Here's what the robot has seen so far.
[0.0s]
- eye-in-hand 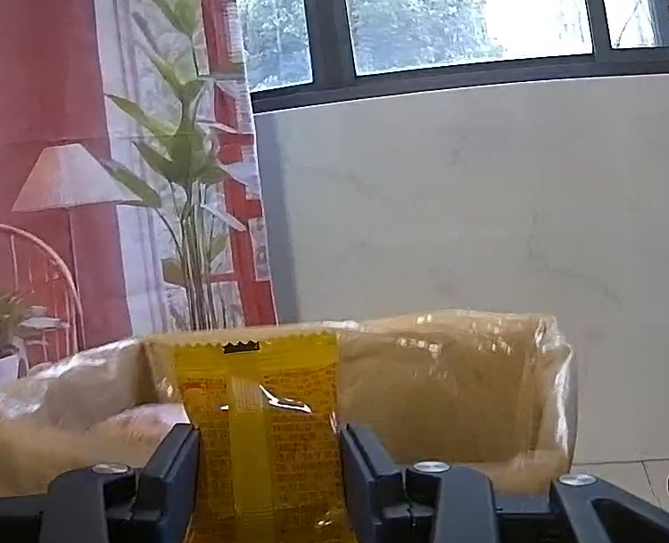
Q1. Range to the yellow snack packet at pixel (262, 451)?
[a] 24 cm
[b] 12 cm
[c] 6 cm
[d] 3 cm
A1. b

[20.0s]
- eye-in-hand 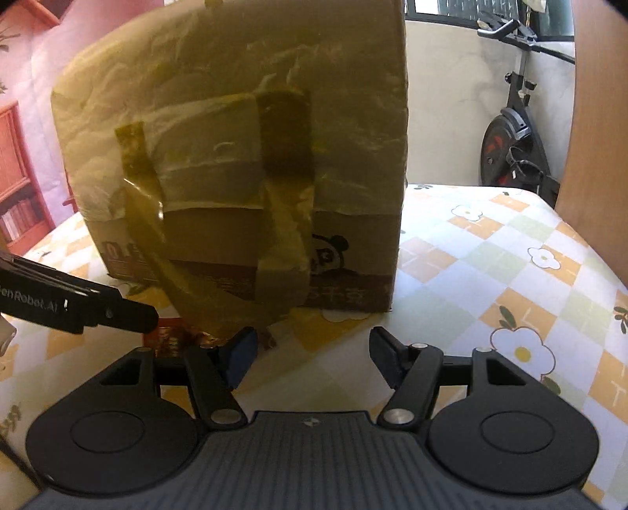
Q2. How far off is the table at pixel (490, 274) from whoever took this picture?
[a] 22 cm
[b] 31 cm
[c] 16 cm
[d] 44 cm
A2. a

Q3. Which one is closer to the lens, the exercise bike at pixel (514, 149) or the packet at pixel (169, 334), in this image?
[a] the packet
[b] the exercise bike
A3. a

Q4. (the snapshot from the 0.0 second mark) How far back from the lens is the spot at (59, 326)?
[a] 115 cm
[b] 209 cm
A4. a

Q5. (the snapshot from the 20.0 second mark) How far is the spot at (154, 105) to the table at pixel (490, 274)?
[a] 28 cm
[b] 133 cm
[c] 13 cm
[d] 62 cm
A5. a

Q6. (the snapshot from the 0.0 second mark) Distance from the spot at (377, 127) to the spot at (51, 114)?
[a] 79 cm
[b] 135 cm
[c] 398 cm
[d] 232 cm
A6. a

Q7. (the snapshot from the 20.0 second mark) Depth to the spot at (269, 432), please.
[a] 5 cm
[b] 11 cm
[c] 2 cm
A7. a

